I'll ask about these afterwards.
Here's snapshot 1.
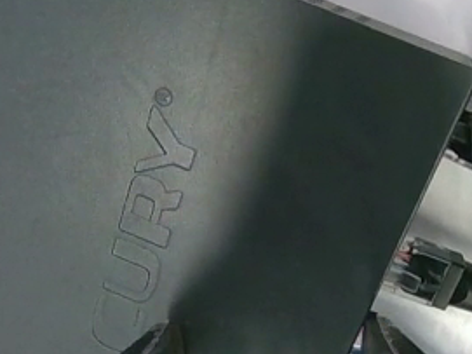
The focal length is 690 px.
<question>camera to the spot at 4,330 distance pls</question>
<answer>16.0 centimetres</answer>
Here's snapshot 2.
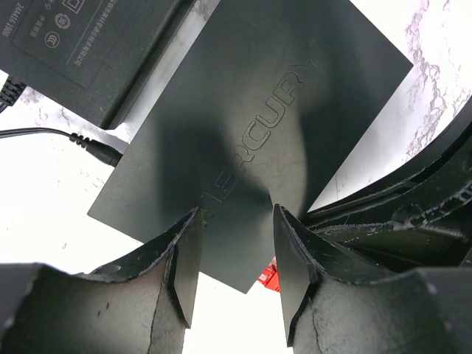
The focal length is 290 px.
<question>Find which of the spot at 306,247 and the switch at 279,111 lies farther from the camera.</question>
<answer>the switch at 279,111</answer>
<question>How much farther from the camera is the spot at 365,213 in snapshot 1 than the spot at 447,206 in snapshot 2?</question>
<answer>4.1 centimetres</answer>
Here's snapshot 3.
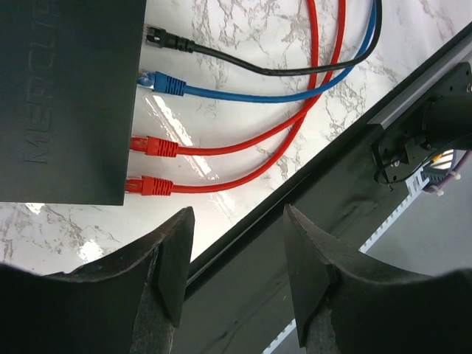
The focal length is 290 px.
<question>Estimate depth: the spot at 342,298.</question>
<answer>6.6 centimetres</answer>
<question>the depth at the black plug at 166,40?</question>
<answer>19.3 centimetres</answer>
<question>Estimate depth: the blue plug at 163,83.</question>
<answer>19.7 centimetres</answer>
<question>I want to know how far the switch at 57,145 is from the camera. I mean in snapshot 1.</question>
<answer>14.4 centimetres</answer>
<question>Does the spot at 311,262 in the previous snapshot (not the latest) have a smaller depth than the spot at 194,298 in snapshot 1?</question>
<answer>yep</answer>
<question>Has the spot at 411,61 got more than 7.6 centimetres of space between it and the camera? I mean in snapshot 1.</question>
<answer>yep</answer>
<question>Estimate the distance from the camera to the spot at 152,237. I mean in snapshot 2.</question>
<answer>15.1 centimetres</answer>
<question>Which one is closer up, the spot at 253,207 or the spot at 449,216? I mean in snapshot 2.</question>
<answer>the spot at 449,216</answer>
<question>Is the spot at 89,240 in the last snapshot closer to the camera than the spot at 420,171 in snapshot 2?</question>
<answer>nope</answer>
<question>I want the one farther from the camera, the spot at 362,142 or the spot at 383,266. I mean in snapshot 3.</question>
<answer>the spot at 362,142</answer>
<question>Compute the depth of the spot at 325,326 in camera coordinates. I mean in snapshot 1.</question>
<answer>13.9 centimetres</answer>
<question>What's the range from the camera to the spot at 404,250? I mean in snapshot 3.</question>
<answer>39.9 centimetres</answer>
